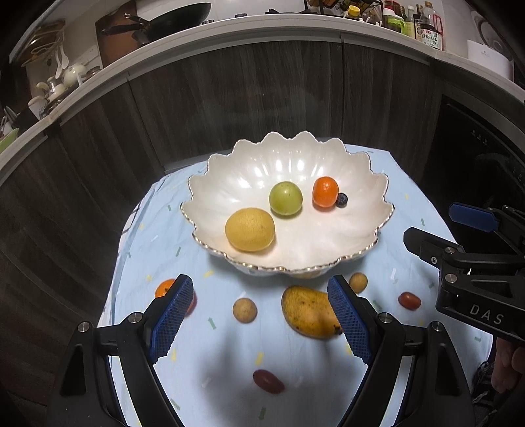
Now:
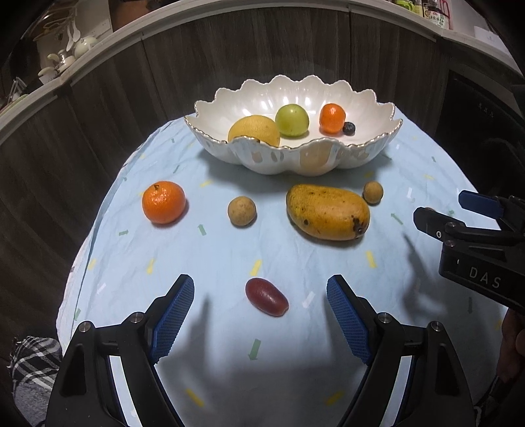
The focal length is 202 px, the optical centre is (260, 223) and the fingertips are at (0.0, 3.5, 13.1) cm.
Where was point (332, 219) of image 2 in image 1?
[318, 327]
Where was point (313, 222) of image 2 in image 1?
[303, 329]
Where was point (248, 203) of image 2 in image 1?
[249, 308]
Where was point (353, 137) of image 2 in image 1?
[345, 208]
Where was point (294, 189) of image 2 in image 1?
[288, 294]
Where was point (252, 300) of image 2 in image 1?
[258, 383]
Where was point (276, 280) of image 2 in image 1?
[275, 369]
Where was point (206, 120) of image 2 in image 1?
[202, 198]
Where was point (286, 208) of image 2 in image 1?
[282, 309]
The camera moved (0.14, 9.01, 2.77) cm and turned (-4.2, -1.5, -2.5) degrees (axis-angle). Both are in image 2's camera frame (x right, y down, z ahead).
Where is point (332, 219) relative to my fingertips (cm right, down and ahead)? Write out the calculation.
Same point in image 1: (318, 327)
Lens distortion: too large to triangulate
Depth by eye ≈ 14.0 cm
Right of the camera ≈ 5.3 cm
Down from the camera ≈ -0.3 cm
Offset = (right, down, depth) − fingertips = (5.3, -0.3, 14.0) − (0.0, 3.5, 13.1) = (5.3, -3.8, 0.9) cm
Between the fingers? no
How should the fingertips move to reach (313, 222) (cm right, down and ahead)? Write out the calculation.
Same point in image 1: (303, 329)
Lens distortion: too large to triangulate
Depth by eye ≈ 14.8 cm
Right of the camera = (x − centre x) × depth ÷ focal length = (313 − 260) × 14.8 ÷ 202 = 3.9 cm
Down from the camera = (y − centre y) × depth ÷ focal length = (222 − 223) × 14.8 ÷ 202 = -0.1 cm
Offset = (right, down, depth) − fingertips = (3.9, -0.1, 14.8) − (0.0, 3.5, 13.1) = (3.9, -3.6, 1.7) cm
Between the fingers? no
